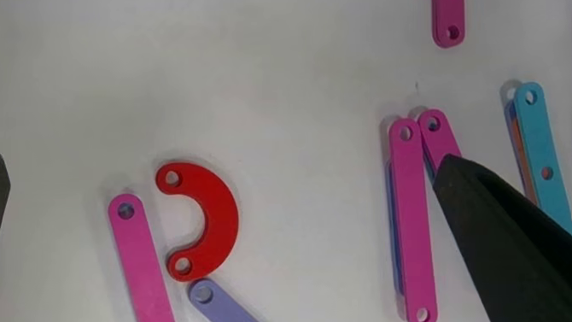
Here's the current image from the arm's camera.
Measured in 3D, the distance from the pink strip at pixel 153,306 to the point at 113,139 is 9.7 centimeters.
Between the point at 540,62 and the red curve at pixel 222,220, the more distant from the lens is the point at 540,62.
The point at 405,210 sits 35.5 centimeters from the camera.
The pink strip at pixel 153,306 has a depth from the camera of 29.4 centimeters.
